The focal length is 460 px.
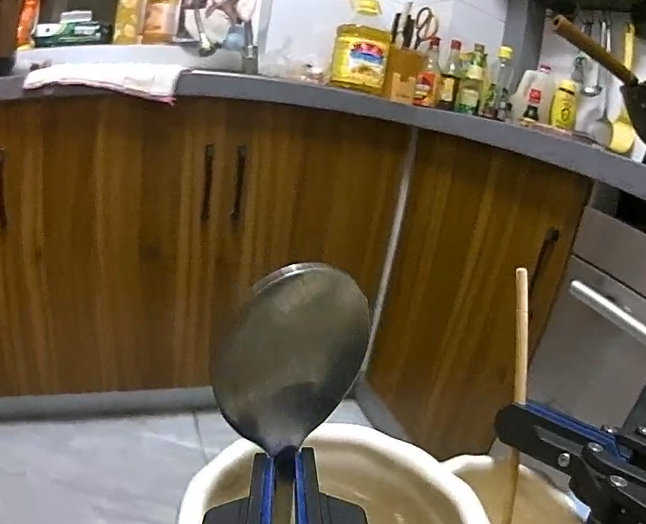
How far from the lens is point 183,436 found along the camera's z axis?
0.99 meters

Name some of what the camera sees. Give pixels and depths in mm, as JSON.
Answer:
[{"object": "cream ceramic holder", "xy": [467, 504], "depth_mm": 115}, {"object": "steel spoon", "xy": [292, 359], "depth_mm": 116}]

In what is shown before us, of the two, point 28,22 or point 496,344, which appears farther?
point 28,22

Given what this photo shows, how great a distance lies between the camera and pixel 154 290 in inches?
35.81

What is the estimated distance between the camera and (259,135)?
0.88 metres

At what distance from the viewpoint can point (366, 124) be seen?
952 millimetres

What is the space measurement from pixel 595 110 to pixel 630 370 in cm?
89.7

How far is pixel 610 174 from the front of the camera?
0.52 m

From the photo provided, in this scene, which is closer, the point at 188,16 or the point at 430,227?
the point at 430,227

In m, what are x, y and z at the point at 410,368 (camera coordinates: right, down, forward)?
(0.196, 0.233, 0.997)

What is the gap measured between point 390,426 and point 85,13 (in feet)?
4.87

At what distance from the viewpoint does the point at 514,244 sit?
2.375ft

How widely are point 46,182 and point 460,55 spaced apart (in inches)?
43.45

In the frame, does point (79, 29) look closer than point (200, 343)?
No

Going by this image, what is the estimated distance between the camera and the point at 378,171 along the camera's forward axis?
1.00 meters

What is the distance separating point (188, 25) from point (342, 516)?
1.39 m

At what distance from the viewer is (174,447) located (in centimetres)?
95.4

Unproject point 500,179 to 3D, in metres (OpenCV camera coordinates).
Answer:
(0.305, -0.151, 0.755)
